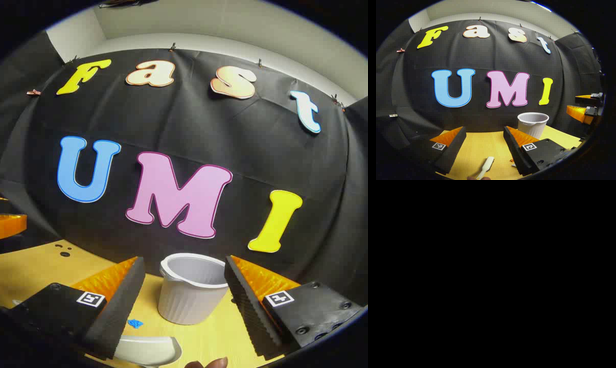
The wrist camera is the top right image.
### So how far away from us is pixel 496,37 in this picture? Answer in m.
Roughly 0.500 m.

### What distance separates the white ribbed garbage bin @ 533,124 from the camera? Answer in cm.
Roughly 36.9 cm.

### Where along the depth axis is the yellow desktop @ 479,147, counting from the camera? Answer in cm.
Roughly 39.4 cm.

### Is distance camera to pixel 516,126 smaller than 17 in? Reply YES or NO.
NO.

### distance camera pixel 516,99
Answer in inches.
Roughly 22.7 in.

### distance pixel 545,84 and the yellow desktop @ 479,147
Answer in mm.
Roughly 786 mm.

